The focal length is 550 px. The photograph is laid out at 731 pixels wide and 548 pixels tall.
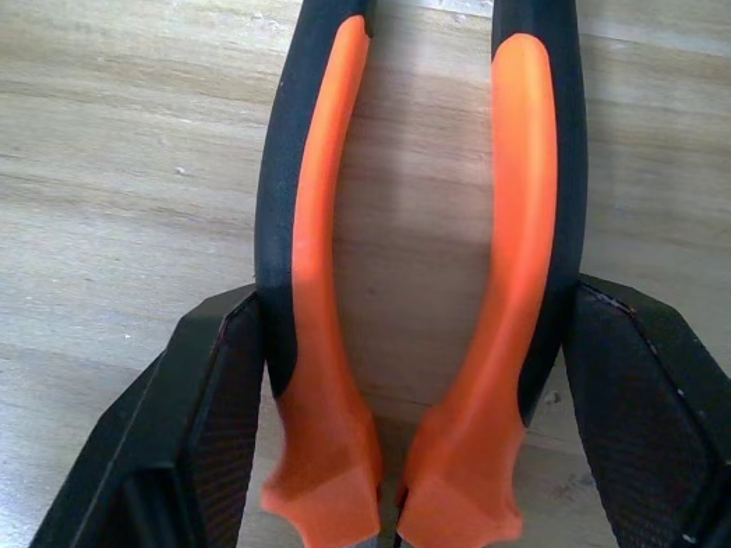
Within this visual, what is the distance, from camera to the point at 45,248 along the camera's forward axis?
106mm

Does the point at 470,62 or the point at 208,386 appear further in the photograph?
the point at 470,62

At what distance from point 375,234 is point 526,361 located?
0.04 m

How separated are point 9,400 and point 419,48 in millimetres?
105

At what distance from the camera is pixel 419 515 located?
0.09 metres

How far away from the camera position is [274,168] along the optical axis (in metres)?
0.09

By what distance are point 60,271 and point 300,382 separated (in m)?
0.06

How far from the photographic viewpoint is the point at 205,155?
0.11 metres

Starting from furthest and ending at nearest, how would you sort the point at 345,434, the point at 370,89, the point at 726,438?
the point at 370,89, the point at 345,434, the point at 726,438

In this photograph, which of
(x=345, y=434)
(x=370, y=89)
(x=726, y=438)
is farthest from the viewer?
(x=370, y=89)

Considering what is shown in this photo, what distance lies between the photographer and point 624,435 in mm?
76

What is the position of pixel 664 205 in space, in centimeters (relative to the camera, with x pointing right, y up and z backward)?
(5.8, 1.3, -10.7)

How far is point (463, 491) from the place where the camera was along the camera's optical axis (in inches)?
3.39

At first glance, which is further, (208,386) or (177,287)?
(177,287)

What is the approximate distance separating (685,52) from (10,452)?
0.15 m

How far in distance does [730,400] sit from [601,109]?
65 mm

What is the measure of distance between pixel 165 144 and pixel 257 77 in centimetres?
2.3

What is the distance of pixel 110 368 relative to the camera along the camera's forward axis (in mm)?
105

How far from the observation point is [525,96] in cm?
9.0

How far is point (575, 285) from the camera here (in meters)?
0.09

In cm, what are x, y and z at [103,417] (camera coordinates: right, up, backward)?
(-3.1, -1.7, -6.6)

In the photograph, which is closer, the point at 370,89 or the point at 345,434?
the point at 345,434

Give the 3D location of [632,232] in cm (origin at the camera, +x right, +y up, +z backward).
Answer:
(5.2, 0.8, -10.7)
